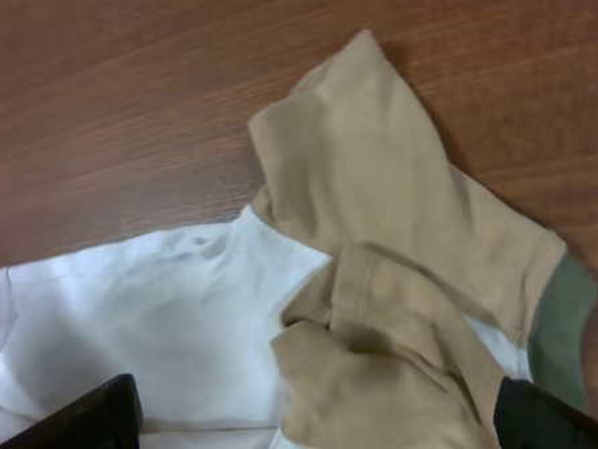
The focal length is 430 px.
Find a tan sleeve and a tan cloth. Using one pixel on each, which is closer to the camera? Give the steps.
Tan sleeve: at (366, 186), depth ≈ 18.9 cm
Tan cloth: at (393, 373), depth ≈ 16.6 cm
Compare the depths: 16.6 < 18.9
Closer: tan cloth
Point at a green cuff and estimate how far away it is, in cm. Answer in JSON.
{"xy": [567, 301], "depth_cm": 15.1}
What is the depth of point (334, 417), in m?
0.165
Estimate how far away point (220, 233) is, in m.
0.215
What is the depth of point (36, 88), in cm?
28.7
